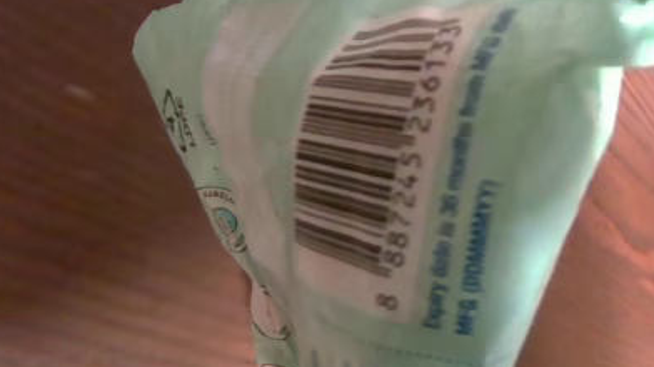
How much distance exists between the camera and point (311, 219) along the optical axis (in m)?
0.066

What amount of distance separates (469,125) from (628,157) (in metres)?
0.276

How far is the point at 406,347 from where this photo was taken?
59mm

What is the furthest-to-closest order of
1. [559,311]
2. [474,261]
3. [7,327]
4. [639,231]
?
[639,231], [559,311], [7,327], [474,261]

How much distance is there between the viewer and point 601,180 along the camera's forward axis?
0.270 meters

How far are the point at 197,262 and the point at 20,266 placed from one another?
0.040 meters

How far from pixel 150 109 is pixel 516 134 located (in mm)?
102

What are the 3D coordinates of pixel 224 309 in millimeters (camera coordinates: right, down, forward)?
(-28, 34, 148)

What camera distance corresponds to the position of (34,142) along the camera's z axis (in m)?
0.122

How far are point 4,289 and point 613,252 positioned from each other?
0.278 metres

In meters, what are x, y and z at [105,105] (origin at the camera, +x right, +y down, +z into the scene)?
(-0.050, -0.018, 0.130)

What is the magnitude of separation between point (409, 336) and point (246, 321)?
10.1cm

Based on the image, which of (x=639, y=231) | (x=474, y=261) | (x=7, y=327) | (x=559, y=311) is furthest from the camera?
(x=639, y=231)

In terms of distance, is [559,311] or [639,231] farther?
[639,231]

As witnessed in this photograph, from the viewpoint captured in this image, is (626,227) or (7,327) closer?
(7,327)

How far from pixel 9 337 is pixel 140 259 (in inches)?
1.23

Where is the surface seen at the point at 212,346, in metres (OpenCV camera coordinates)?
(-0.031, 0.044, 0.146)

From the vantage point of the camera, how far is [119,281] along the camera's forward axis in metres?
0.132

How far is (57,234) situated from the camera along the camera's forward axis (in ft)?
0.409

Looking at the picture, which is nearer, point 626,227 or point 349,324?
point 349,324

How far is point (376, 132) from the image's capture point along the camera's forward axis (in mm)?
61

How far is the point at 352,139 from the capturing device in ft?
0.207

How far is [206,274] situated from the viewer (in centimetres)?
14.5
